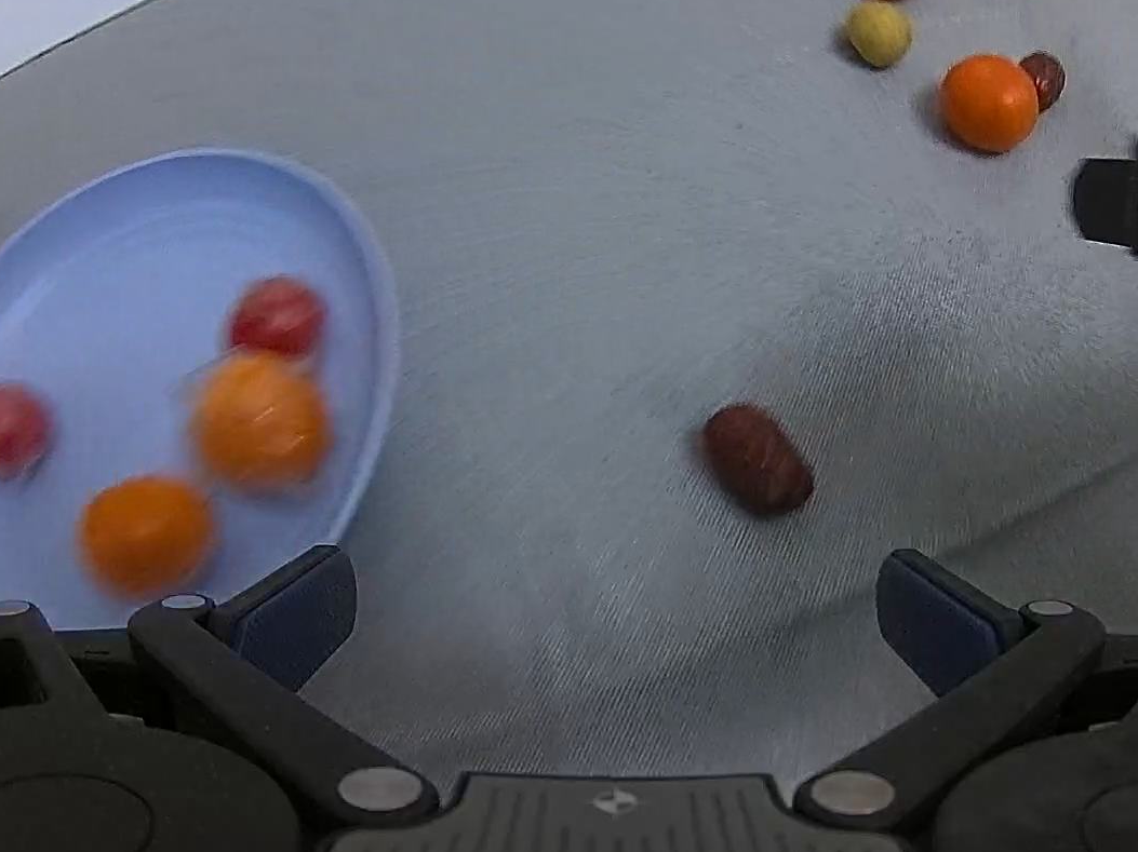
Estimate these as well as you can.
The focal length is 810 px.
Q: If you pull the blue plate at pixel 107,300 toward the centre of the photo, on which side of it are you, left or right?
A: right
Q: Suppose someone pokes the blue plate at pixel 107,300 so it slides right in the picture; does it go away from the centre or toward the centre of the frame?
A: toward the centre
